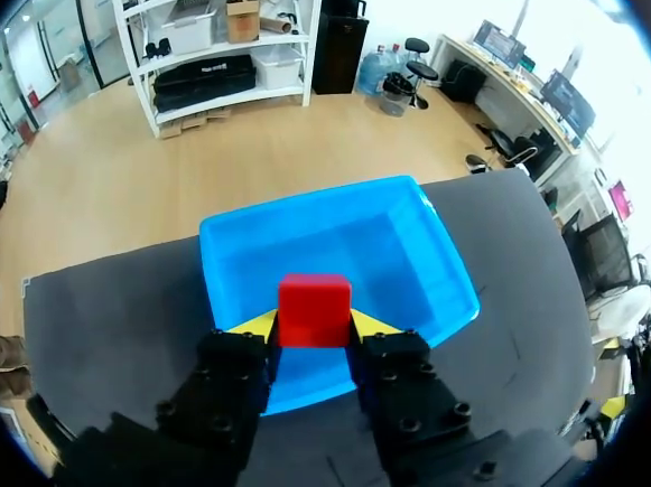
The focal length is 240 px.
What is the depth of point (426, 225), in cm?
23.0
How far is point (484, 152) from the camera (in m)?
1.662
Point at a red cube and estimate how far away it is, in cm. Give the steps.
Position in the image: (314, 301)
Edges: (278, 311), (350, 311)
Apparent span = 350 - 278 = 72 px
True span ≈ 3.4 cm
Distance = focal length · true span / apparent span = 240 · 3.4 / 72 = 11.3 cm
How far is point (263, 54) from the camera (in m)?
1.283
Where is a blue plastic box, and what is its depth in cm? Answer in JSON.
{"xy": [378, 234], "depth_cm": 28.0}
